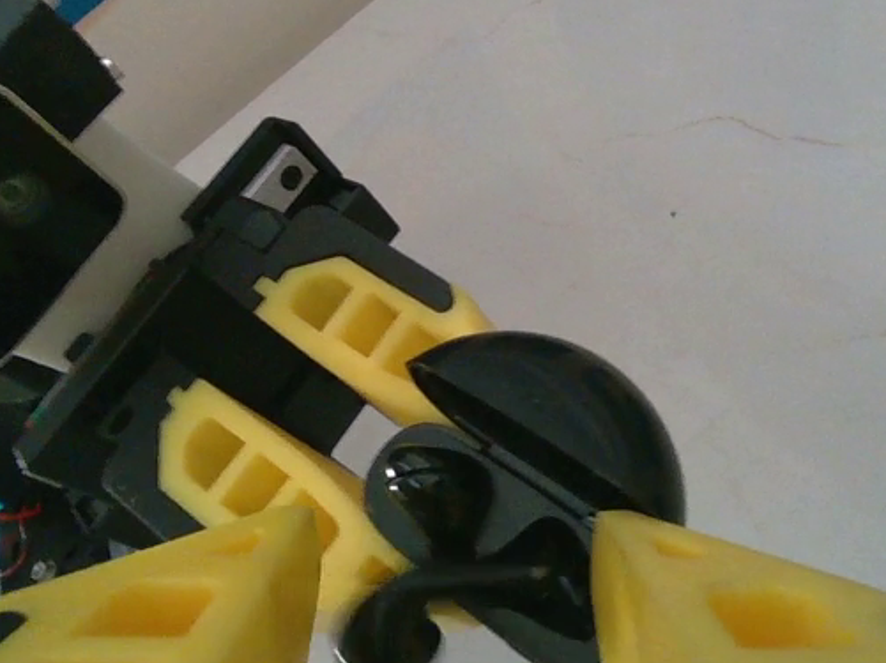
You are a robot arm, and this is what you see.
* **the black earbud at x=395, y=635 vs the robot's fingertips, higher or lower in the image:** lower
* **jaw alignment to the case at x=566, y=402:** 0.6 inches to the right and 0.7 inches up
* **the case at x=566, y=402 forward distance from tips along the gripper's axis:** 0.3 inches
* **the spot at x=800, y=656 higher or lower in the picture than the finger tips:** lower
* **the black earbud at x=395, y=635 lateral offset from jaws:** 0.3 inches to the left
